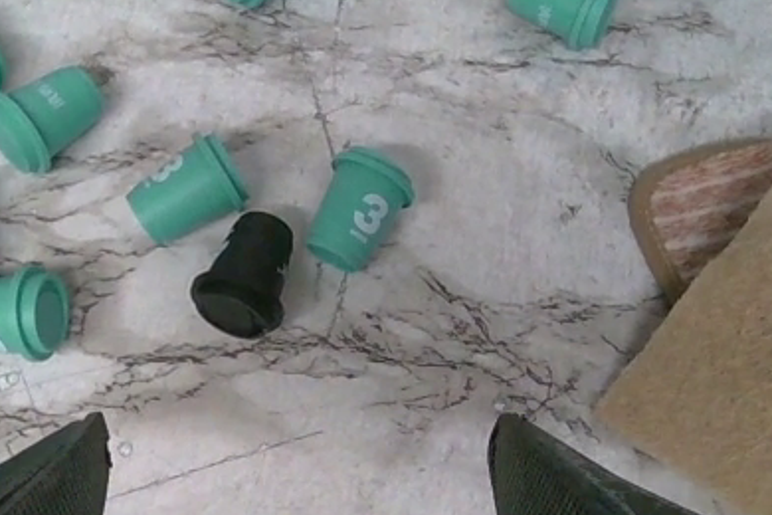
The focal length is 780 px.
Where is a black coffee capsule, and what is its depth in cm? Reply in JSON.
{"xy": [238, 292], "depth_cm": 28.3}
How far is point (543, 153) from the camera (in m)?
0.34
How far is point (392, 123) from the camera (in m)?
0.35
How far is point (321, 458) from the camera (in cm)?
29.9
